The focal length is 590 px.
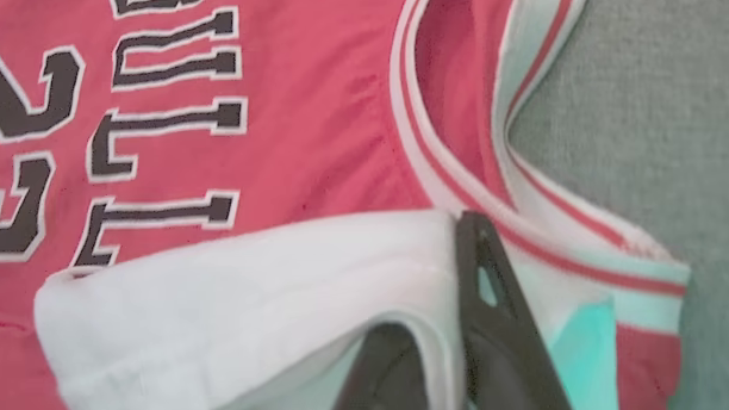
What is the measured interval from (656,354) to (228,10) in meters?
0.180

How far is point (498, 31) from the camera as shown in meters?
0.167

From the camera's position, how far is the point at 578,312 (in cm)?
13.5

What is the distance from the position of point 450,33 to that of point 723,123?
83mm

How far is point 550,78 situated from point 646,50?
28 mm

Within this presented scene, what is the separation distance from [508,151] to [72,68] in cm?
17.9

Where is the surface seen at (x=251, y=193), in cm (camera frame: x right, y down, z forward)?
(-3.5, -0.4, 19.4)

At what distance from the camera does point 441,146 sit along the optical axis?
158mm

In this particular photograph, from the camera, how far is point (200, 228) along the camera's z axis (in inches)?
7.85

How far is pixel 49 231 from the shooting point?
0.225 meters

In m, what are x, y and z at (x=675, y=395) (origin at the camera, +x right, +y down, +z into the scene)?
(0.076, 0.047, 0.136)

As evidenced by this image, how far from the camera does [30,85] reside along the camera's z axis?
251mm

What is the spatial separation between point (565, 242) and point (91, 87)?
0.187 m

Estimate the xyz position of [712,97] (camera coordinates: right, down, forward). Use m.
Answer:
(0.095, -0.029, 0.148)

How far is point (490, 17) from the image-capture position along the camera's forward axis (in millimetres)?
168

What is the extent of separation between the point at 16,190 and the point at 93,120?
0.041 metres

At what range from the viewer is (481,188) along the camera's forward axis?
149mm

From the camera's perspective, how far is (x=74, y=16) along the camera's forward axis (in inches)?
9.93
